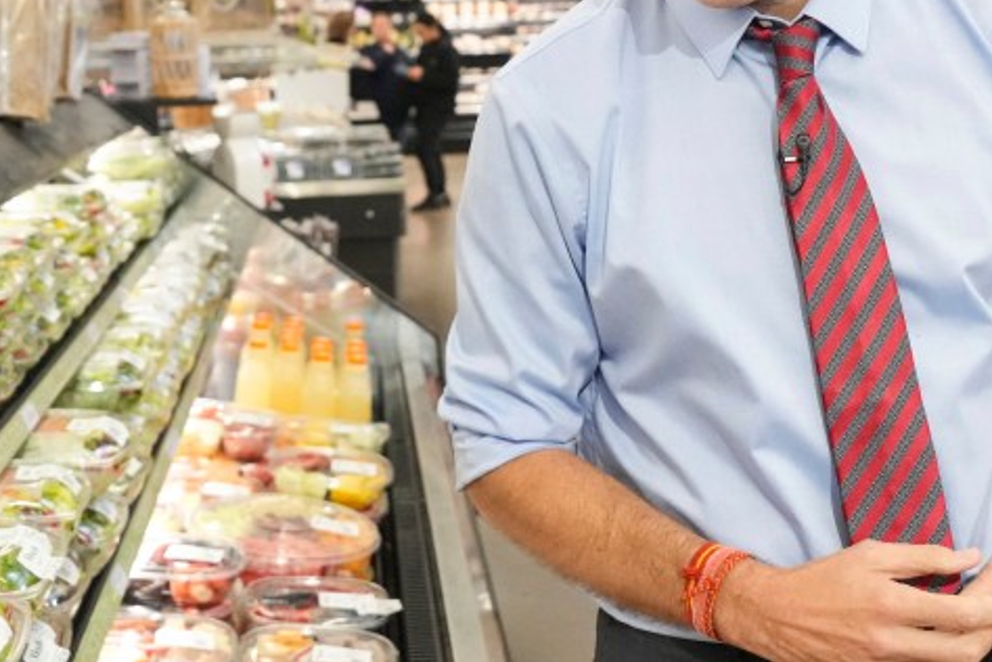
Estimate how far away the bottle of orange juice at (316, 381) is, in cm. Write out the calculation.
Opposite edges: (323, 335), (317, 417)
Physical size ≈ 20.9 cm
Size in pixels = √((323 − 317)² + (417 − 335)²) = 82 px
Focal length ≈ 1440 px
Depth = focal length × physical size ÷ size in pixels = 1440 × 20.9 ÷ 82 = 367.0 cm
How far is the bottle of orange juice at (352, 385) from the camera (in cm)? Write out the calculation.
Opposite edges: (356, 337), (354, 421)
Physical size ≈ 21.4 cm
Size in pixels = √((356 − 354)² + (421 − 337)²) = 84 px
Depth = focal length × physical size ÷ size in pixels = 1440 × 21.4 ÷ 84 = 366.9 cm
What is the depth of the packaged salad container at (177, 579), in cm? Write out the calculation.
Opposite edges: (132, 569), (239, 579)
Physical size ≈ 19.3 cm
Size in pixels = √((239 − 132)² + (579 − 569)²) = 107 px
Depth = focal length × physical size ÷ size in pixels = 1440 × 19.3 ÷ 107 = 259.7 cm
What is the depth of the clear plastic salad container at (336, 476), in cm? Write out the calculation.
Opposite edges: (269, 462), (387, 489)
Physical size ≈ 25.1 cm
Size in pixels = √((387 − 269)² + (489 − 462)²) = 121 px
Depth = focal length × physical size ÷ size in pixels = 1440 × 25.1 ÷ 121 = 298.7 cm
